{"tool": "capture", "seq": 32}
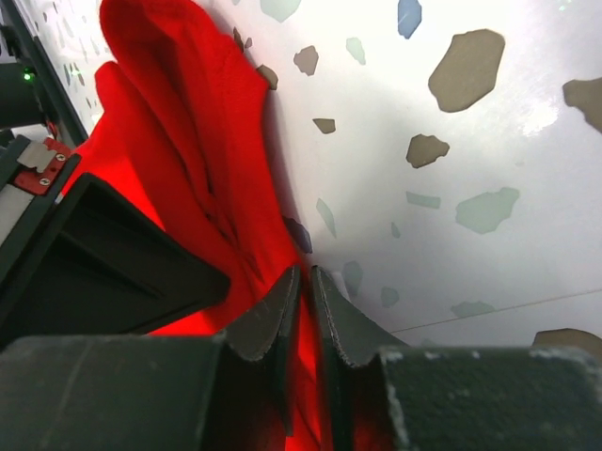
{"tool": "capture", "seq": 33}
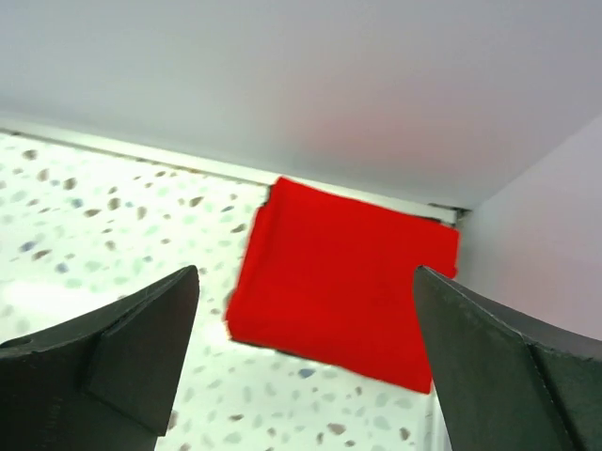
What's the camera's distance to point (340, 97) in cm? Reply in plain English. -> Point (340, 97) appears at a camera distance of 37.4 centimeters.
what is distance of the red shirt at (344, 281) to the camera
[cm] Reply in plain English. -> From the viewpoint of this photo, the red shirt at (344, 281) is 47.1 centimeters away.
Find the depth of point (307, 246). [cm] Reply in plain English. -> The camera's distance to point (307, 246) comes out to 47.9 centimeters.
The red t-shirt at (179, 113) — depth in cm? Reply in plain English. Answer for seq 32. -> The distance between the lens and the red t-shirt at (179, 113) is 16.9 centimeters.
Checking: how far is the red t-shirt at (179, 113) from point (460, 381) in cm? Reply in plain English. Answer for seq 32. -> A string stretched from the red t-shirt at (179, 113) to point (460, 381) would measure 16.7 centimeters.
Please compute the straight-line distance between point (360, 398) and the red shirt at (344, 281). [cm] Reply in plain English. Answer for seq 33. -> The distance from point (360, 398) to the red shirt at (344, 281) is 14.5 centimeters.
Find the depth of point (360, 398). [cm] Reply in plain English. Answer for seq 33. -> Point (360, 398) is at a depth of 45.5 centimeters.
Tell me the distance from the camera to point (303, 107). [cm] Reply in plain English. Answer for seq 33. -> Point (303, 107) lies at roughly 39.9 centimeters from the camera.
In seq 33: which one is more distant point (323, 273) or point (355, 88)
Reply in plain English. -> Out of point (323, 273) and point (355, 88), the one further from the camera is point (323, 273).
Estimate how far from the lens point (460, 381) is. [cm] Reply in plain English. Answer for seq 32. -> Relative to the camera, point (460, 381) sits at a depth of 3.4 centimeters.
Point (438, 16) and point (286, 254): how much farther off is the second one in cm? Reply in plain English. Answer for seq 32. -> The extra depth of point (286, 254) over point (438, 16) is 6.9 centimeters.
